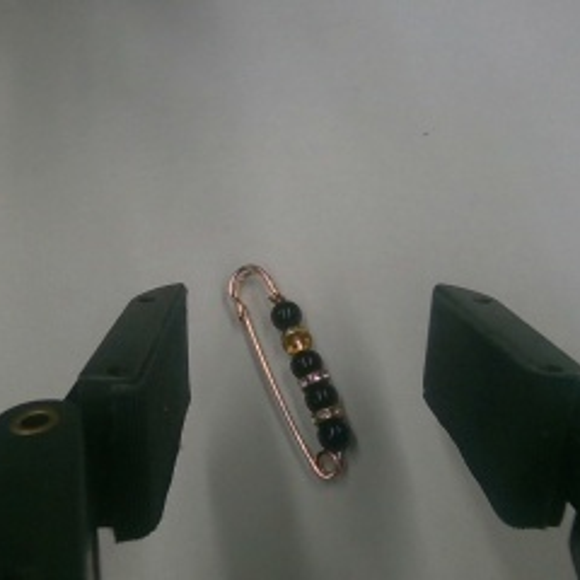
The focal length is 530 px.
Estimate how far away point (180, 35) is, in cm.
18.5
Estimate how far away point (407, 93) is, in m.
0.168
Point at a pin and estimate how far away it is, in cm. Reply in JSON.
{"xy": [327, 462], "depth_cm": 11.9}
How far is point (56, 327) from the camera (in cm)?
13.8
